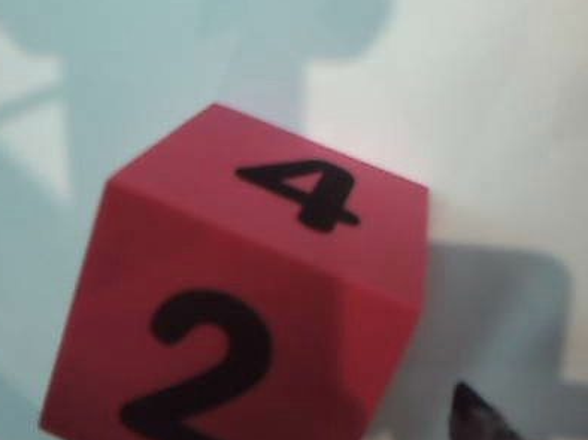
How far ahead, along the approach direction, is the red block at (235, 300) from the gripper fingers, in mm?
~12 mm.

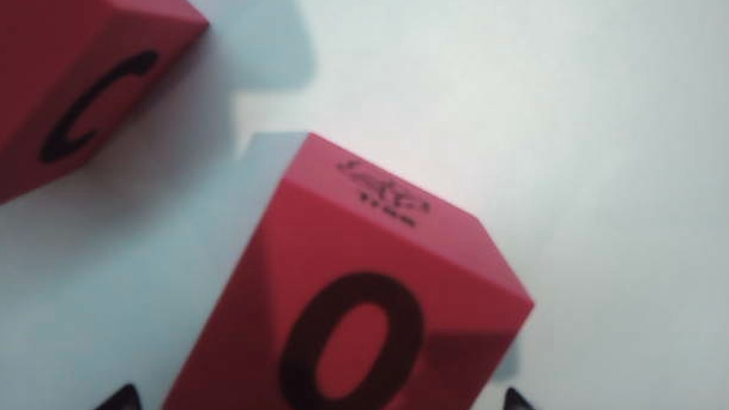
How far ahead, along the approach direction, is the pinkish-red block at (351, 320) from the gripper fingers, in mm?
~9 mm.

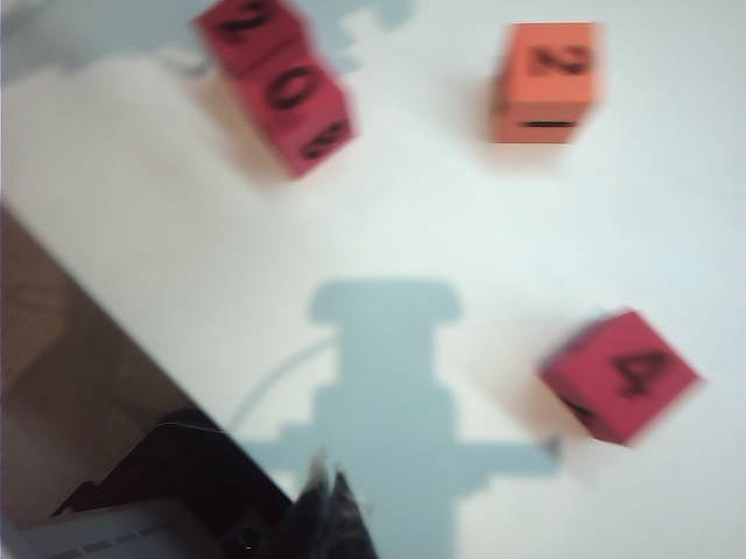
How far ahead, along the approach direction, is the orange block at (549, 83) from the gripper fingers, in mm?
~254 mm.

